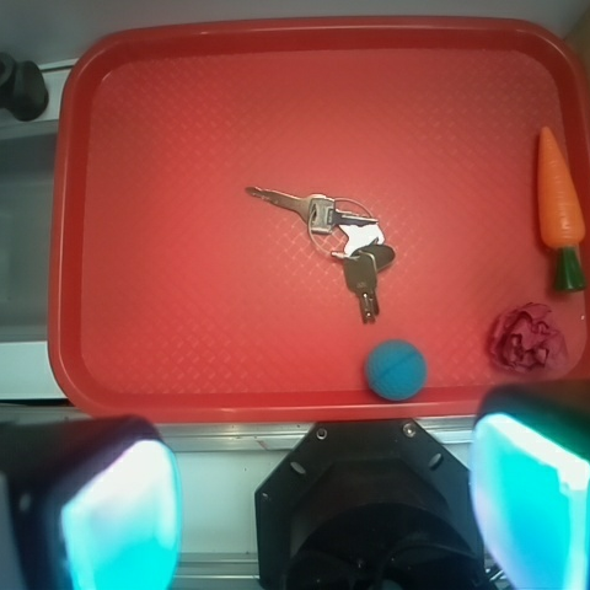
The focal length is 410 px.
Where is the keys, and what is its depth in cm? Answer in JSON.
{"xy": [338, 241], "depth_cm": 30.0}
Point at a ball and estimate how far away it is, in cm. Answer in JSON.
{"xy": [395, 371], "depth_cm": 26.4}
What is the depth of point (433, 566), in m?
0.17
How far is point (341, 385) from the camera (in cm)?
29.2
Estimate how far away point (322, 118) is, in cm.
31.0
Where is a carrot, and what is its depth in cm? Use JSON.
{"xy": [558, 208], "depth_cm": 28.2}
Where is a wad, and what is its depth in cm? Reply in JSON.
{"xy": [527, 339], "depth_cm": 25.4}
